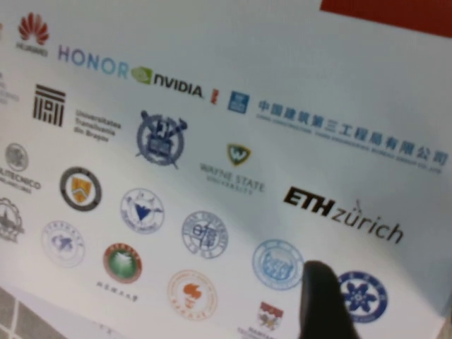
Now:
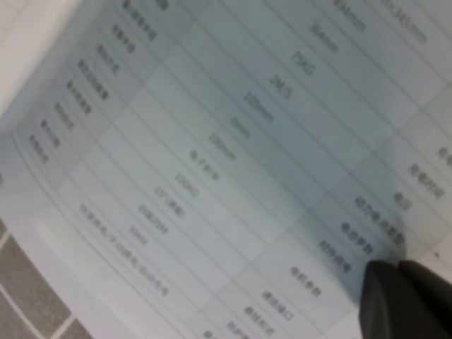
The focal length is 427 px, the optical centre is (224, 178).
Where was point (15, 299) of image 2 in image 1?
out of view
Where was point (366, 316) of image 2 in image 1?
on the gripper
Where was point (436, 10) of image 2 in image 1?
out of view
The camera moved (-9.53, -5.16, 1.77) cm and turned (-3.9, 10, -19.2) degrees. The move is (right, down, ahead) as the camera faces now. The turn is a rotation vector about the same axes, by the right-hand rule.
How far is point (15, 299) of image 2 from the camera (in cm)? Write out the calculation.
In image 1: out of view, so can't triangulate
Depth by eye: about 20.5 cm
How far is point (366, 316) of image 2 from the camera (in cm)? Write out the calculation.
In image 1: it moves with the camera, so can't triangulate
Depth by eye: about 11.3 cm
